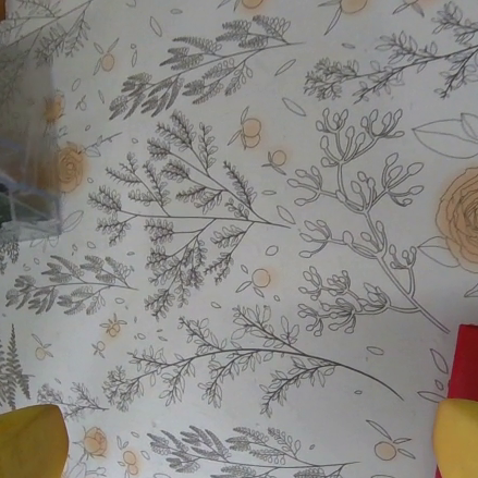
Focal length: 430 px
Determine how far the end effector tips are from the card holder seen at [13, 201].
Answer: About 200 mm
